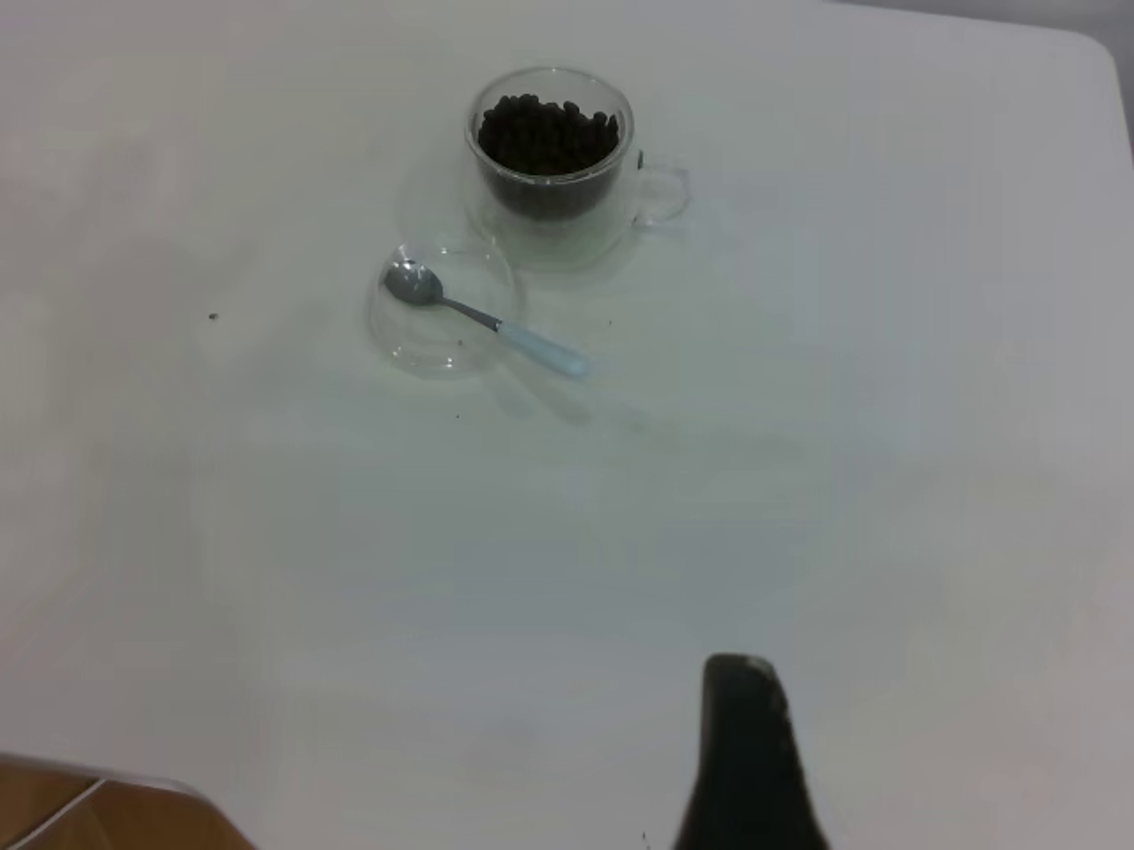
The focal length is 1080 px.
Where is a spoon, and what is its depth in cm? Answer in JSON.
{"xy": [408, 278], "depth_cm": 58.9}
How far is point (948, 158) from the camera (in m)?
0.650
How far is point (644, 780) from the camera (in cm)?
45.4
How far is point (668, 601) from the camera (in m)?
0.497
